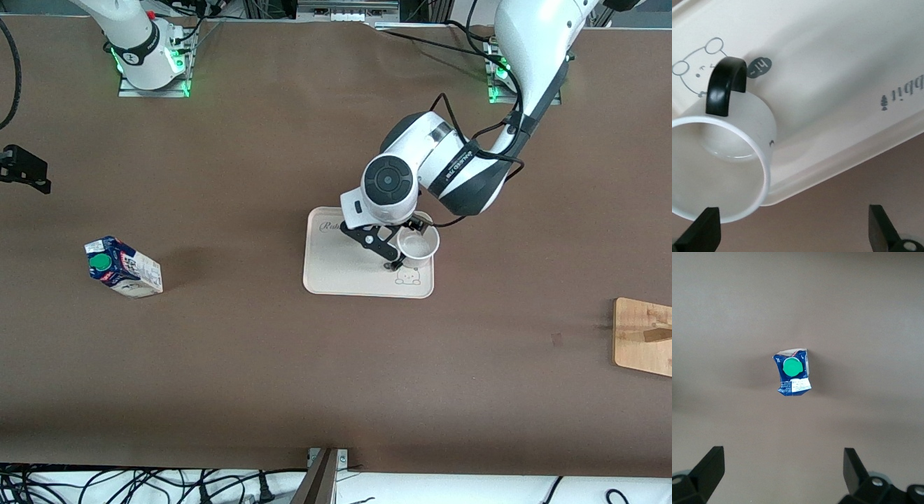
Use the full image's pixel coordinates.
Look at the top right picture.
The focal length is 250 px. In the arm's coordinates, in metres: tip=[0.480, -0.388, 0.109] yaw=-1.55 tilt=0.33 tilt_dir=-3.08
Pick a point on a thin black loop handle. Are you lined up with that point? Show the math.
Thin black loop handle: at (725, 85)
Going straight down, the gripper lands at: (800, 132)
Offset right in the image ≈ -0.047 m
Offset up in the image ≈ 0.074 m
Image right, in the arm's axes = (cos(yaw), sin(yaw)) = (cos(-1.55), sin(-1.55)) = (0.021, -1.000)
Image up, in the arm's axes = (-sin(yaw), cos(yaw)) = (1.000, 0.021)
Move = offset right × image right + offset up × image up = -0.047 × (0.021, -1.000) + 0.074 × (1.000, 0.021) = (0.073, 0.049) m
Target = tip + move = (0.480, -0.388) + (0.073, 0.049) = (0.553, -0.339) m
Length of the move = √(0.073² + 0.049²) = 0.088 m
Lined up (within 0.02 m)? 0.088 ≥ 0.02, so no
